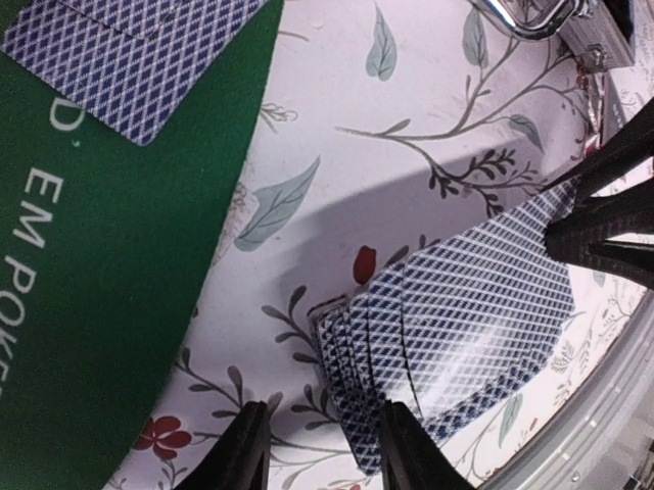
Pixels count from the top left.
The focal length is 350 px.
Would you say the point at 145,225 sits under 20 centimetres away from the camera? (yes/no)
Yes
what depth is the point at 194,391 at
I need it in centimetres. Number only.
8.8
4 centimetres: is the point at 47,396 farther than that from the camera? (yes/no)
Yes
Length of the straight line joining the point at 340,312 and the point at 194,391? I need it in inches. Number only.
1.9
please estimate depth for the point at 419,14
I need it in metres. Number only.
0.099
